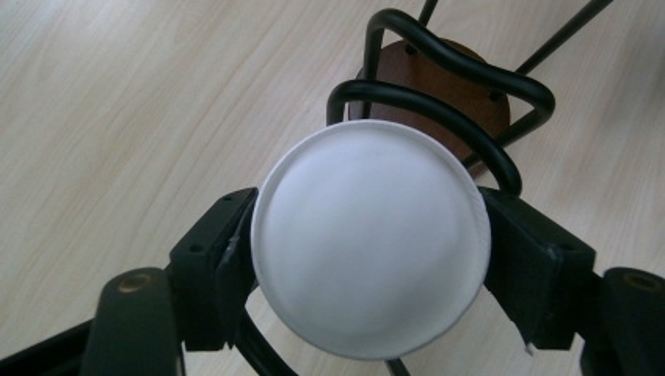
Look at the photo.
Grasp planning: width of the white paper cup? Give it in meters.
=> 0.051 m
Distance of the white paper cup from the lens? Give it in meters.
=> 0.073 m
